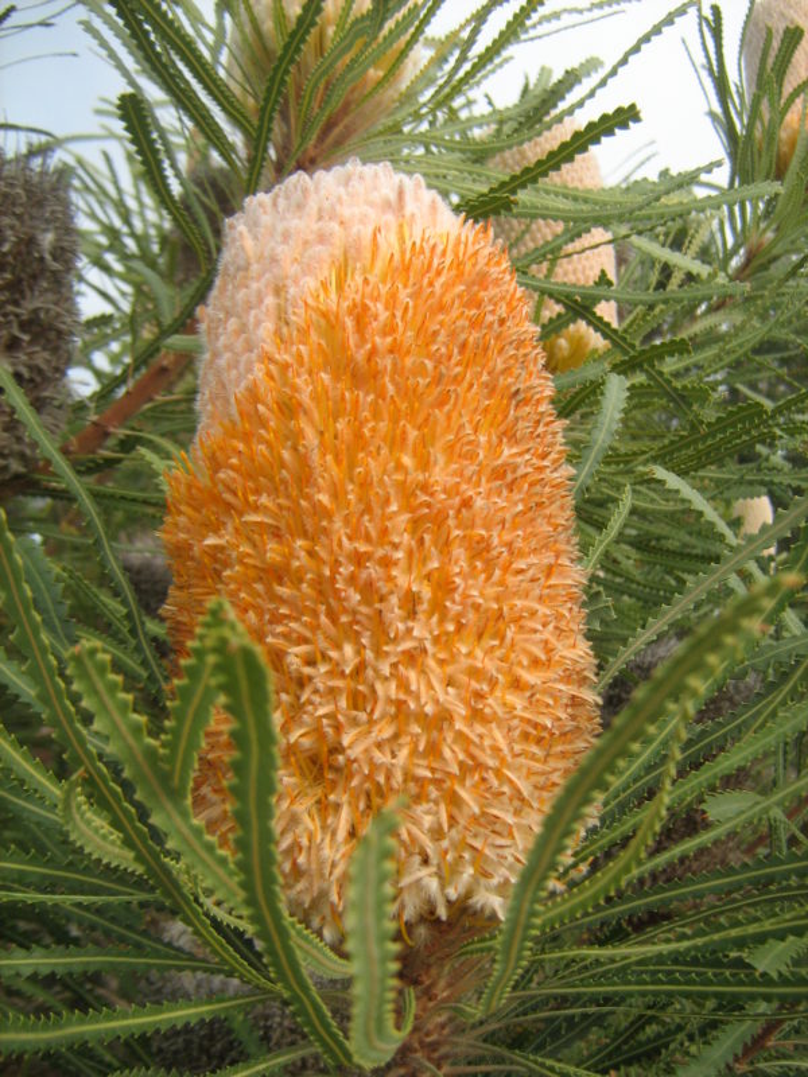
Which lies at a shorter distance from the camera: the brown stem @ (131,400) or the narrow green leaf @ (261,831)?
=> The narrow green leaf.
